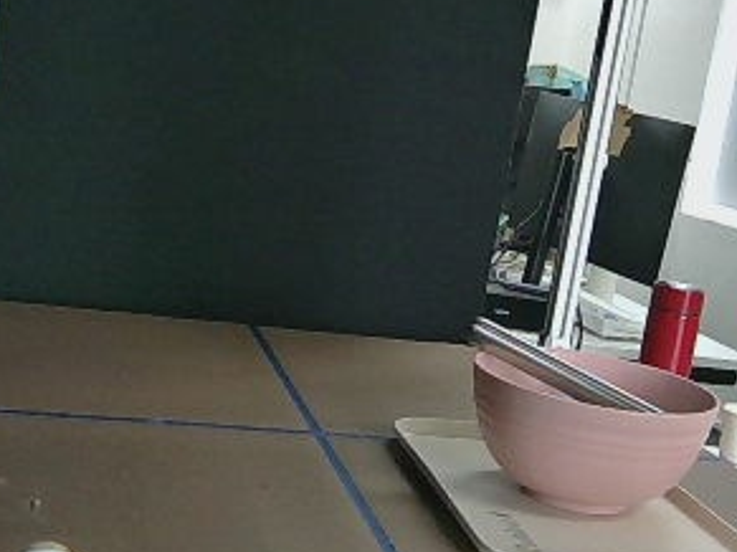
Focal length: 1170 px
The camera is separated from point (457, 97) by 1.40 meters.
The distance between the lens and point (652, 373) is 0.99 meters.
From where the picture was taken, point (320, 127) is about 1.37 meters away.
How much farther point (56, 158) is than point (120, 426) from the camera: 0.35 meters.
Point (186, 287) lies at roughly 1.36 meters from the camera.
Point (424, 289) sits 1.43 meters from the camera.
Point (120, 426) and point (320, 127) are 0.52 meters apart.
